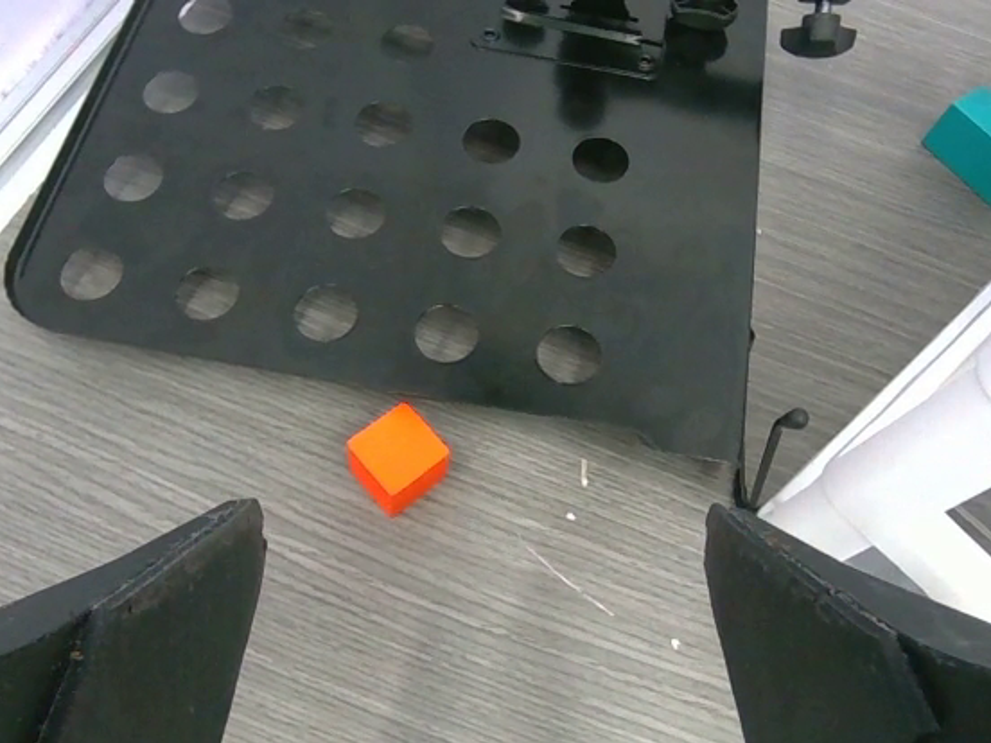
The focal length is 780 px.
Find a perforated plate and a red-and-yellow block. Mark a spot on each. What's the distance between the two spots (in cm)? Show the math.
Perforated plate: pixel (359, 201), depth ≈ 29.3 cm
Red-and-yellow block: pixel (397, 449), depth ≈ 25.5 cm
Gap across the image ≈ 9.5 cm
Depth gap = 29.3 − 25.5 = 3.8 cm
Total distance = √(gap across the image² + depth gap²) = √(9.5² + 3.8²) = 10.2 cm
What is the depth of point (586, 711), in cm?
24.8
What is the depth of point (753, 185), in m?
0.30
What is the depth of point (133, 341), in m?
0.27
